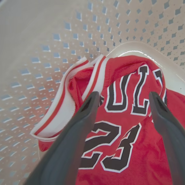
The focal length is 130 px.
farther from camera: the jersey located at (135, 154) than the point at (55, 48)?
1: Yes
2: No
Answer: 1
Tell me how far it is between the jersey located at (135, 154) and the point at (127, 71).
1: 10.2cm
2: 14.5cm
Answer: 1
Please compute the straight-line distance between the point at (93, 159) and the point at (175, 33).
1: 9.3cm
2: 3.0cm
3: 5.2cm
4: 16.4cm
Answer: 4
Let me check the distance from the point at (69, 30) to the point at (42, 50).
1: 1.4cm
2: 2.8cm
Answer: 2
